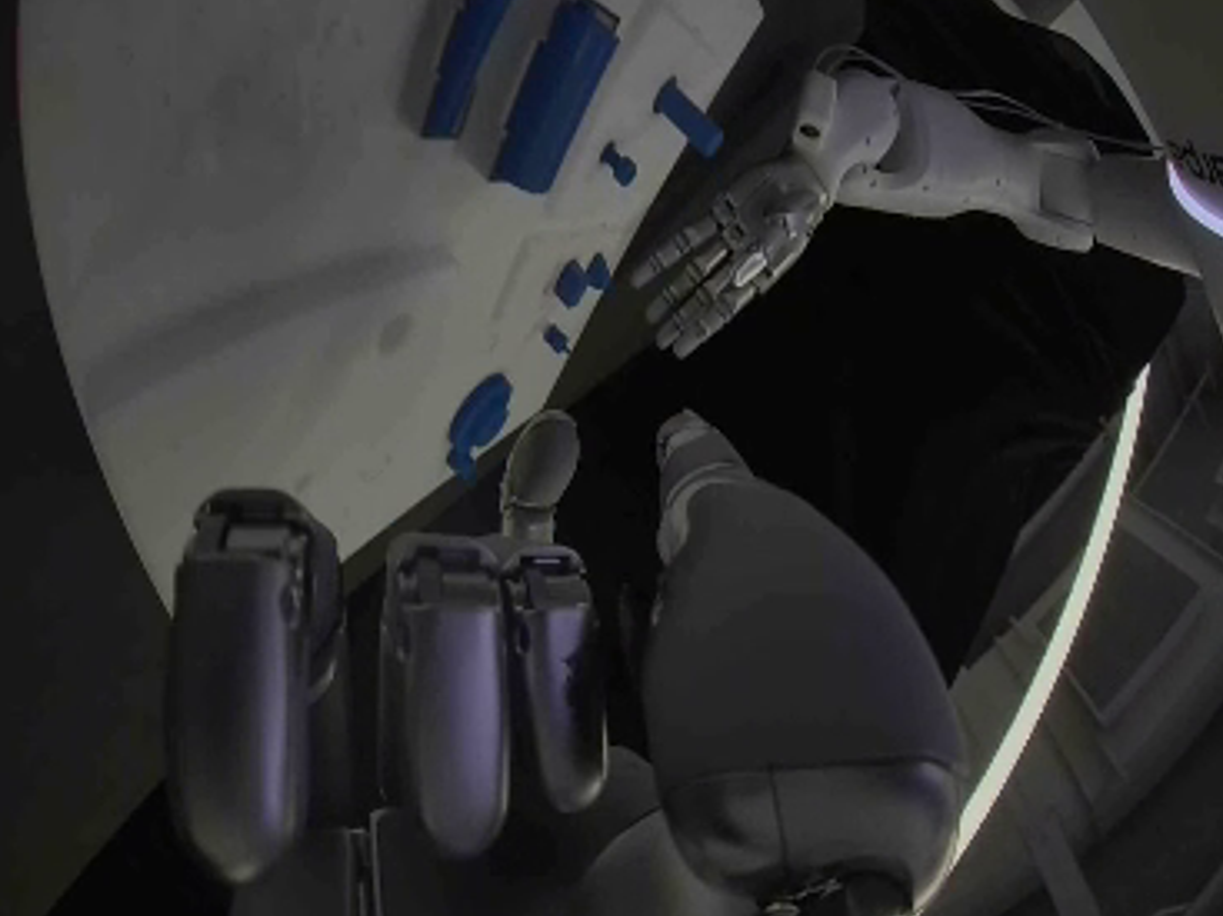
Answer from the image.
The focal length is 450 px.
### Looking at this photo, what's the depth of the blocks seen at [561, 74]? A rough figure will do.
About 13 cm

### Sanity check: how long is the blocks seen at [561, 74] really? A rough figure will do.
About 6 cm

